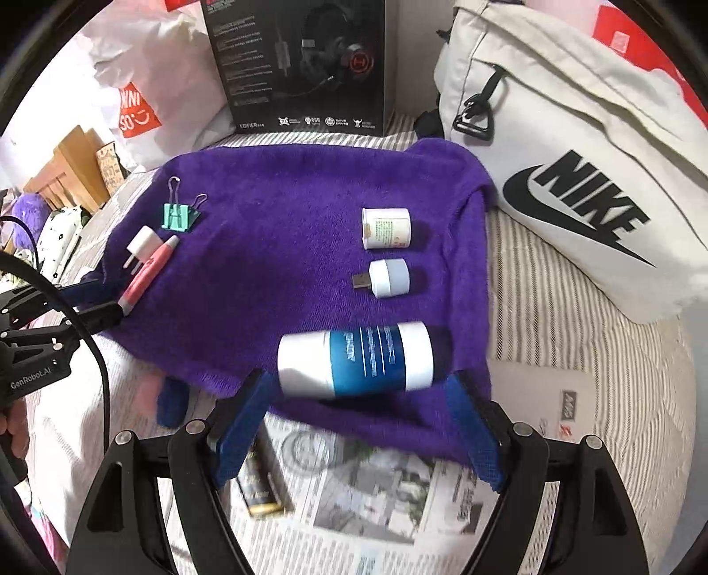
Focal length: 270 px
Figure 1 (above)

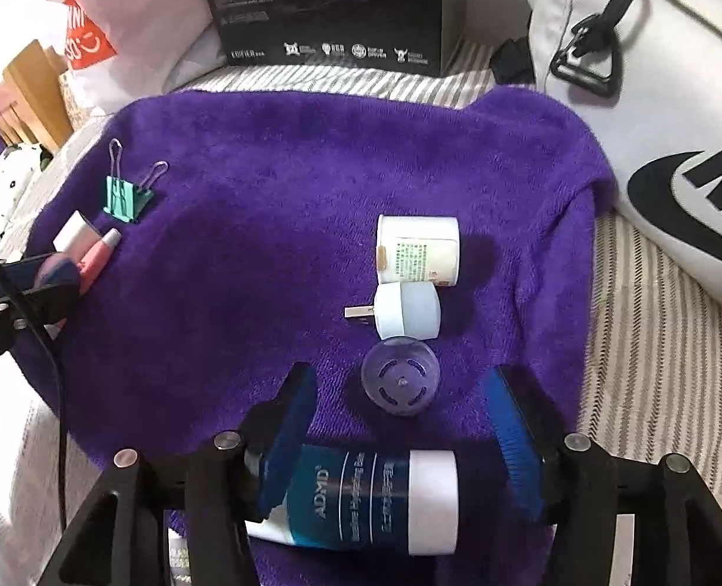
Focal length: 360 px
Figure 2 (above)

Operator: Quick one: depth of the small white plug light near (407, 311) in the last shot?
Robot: 5.0 in
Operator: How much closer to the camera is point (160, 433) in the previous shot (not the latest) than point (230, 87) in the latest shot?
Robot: 5.2 in
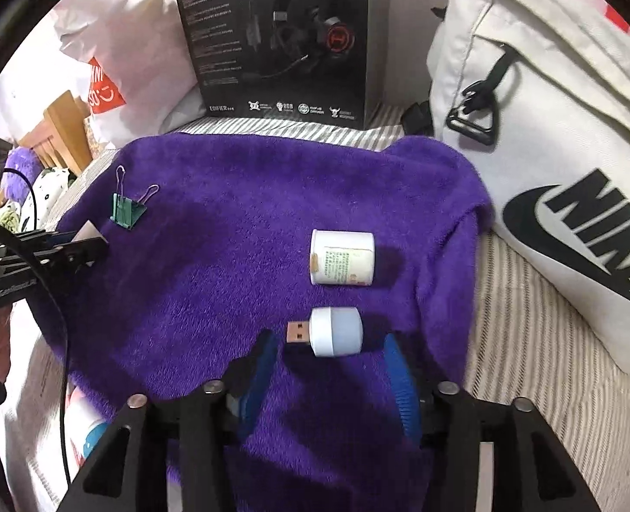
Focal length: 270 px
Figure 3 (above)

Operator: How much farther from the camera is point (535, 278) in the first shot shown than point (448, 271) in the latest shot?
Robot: 2.5 in
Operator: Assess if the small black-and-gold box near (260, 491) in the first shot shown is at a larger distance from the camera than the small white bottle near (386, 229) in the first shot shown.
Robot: No
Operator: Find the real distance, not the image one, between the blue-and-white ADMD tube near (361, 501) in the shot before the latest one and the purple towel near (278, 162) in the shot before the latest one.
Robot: 7.2 in
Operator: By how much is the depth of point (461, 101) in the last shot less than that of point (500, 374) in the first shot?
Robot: 1.2 in
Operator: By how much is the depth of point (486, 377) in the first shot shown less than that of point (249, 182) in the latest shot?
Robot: 3.1 in
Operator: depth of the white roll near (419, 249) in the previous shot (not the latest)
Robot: 5.2 in
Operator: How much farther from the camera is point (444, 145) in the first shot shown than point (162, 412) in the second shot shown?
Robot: 2.1 in
